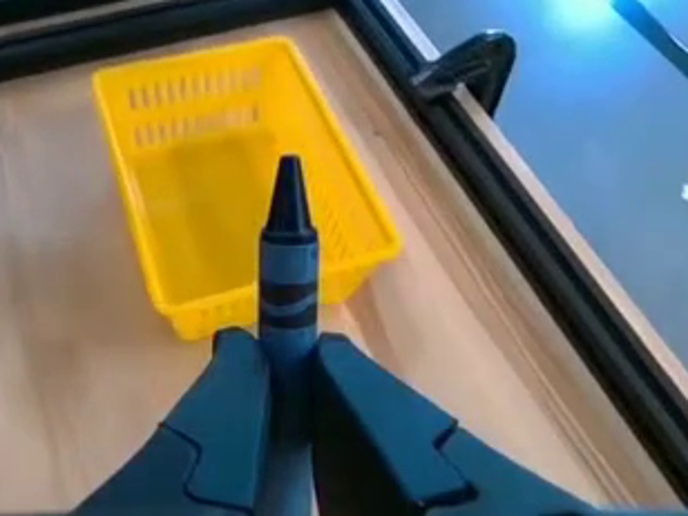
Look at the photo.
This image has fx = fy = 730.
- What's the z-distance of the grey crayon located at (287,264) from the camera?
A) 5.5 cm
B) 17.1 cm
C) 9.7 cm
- C) 9.7 cm
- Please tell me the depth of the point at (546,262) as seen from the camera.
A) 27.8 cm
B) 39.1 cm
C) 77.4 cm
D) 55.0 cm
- B) 39.1 cm
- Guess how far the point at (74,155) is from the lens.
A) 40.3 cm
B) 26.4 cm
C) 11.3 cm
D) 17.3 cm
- A) 40.3 cm
